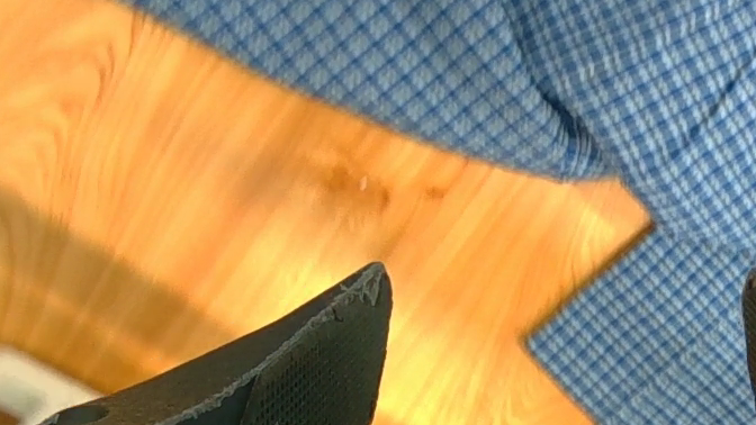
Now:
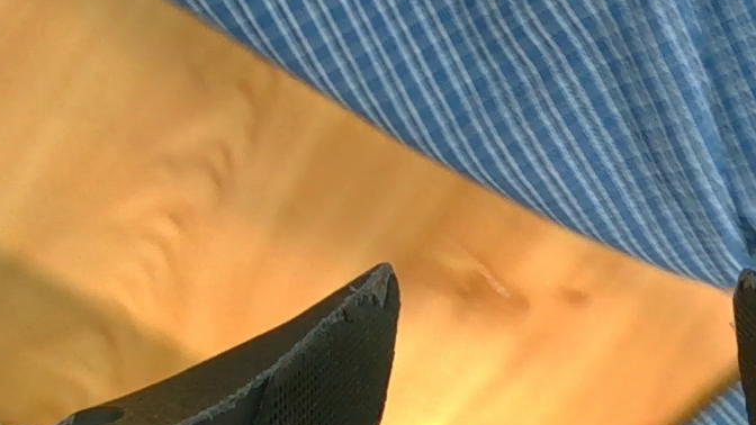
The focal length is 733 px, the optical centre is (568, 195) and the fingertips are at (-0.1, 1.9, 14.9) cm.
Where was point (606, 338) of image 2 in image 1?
[466, 232]
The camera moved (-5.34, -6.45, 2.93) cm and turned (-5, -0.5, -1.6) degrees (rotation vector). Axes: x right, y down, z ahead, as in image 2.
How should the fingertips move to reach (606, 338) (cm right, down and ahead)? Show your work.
Match in image 1: (466, 232)
Lens distortion: small
Without the rotation = (466, 232) rotated by (5, 0.5, 1.6) degrees = (472, 165)
Shift in y = 165 - 338 = -173 px
Pixels from centre = 165 - 195 = -30 px
Depth = (focal length · move down - pixels from centre · move ahead) / shift = (733 · (-6.45) - (-30) · 2.93) / (-173) = (-4727.85 - (-87.9)) / (-173) = -4639.95 / (-173) = 26.8 cm
Right of the camera = (x - centre x) · depth / focal length = (606 - 568) · 26.8 / 733 = 1.4 cm
Down from the camera = (y - centre y) · depth / focal length = (338 - 195) · 26.8 / 733 = 5.2 cm
From the fingertips = (right, down, depth) - fingertips = (1.4, 5.2, 26.8) - (-0.1, 1.9, 14.9) = (1.5, 3.3, 11.9) cm
Between the fingers? no
